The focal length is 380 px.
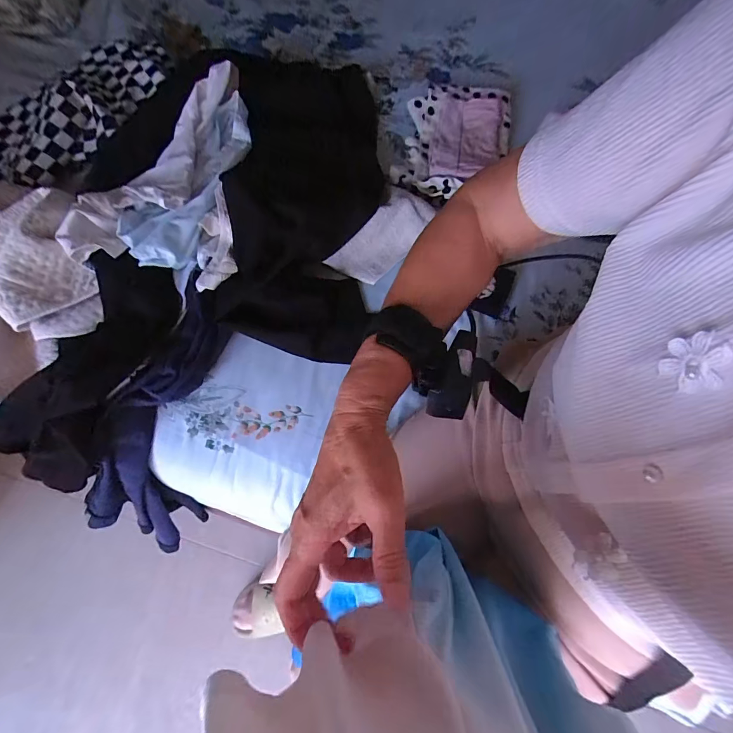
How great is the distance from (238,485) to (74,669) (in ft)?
2.330

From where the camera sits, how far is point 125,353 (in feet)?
1.626

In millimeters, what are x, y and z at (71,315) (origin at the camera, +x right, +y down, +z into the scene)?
(-366, -63, 469)

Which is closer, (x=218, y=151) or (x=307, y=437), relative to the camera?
(x=307, y=437)

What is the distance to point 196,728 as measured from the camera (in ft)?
2.534

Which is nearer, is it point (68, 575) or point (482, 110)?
point (482, 110)

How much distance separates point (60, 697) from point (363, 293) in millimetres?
1034

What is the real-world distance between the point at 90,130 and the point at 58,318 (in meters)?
0.348

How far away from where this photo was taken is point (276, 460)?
0.503m

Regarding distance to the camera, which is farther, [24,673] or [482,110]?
[24,673]

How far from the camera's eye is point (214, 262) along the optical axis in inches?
20.43

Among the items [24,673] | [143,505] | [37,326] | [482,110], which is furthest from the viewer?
[24,673]

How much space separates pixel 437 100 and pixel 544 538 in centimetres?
68.6

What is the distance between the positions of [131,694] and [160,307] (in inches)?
33.28

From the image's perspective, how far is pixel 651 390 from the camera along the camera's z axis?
206mm

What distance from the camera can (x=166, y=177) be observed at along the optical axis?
0.515 metres

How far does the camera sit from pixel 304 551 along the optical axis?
0.226 metres

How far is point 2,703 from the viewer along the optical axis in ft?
2.540

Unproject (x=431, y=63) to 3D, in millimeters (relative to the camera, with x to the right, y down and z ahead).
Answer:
(123, -574, 715)

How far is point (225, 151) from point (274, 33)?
0.345 meters

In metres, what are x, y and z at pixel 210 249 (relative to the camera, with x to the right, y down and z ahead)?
(-0.216, -0.163, 0.525)

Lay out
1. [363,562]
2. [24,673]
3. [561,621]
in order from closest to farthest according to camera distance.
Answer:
[363,562] → [561,621] → [24,673]

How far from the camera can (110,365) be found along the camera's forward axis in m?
0.492
